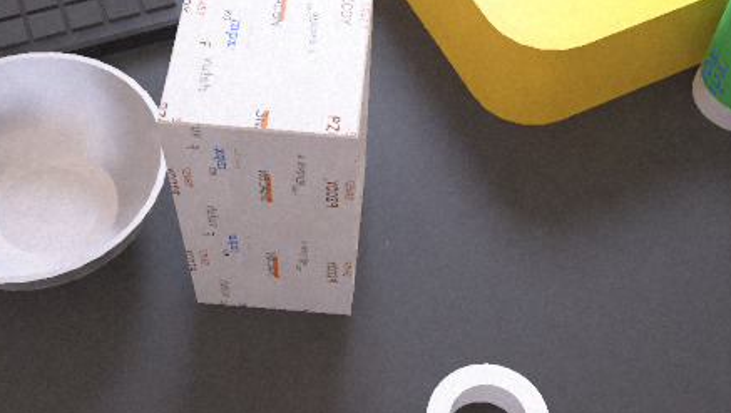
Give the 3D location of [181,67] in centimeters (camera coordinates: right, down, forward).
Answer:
(-6.4, -4.9, 36.9)

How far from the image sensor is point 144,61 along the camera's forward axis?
543 millimetres

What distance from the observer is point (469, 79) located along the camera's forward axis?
53.4 centimetres

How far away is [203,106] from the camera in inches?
14.18

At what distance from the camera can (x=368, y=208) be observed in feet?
1.638

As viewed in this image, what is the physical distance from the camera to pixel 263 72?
36.9 cm

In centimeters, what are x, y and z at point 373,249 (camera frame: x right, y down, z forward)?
(0.4, 2.0, 48.7)

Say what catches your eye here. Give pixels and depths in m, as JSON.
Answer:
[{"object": "box", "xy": [270, 132], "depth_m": 0.357}]

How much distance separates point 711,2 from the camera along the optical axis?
1.663 feet

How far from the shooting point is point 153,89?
1.751ft

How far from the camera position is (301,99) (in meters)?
0.363
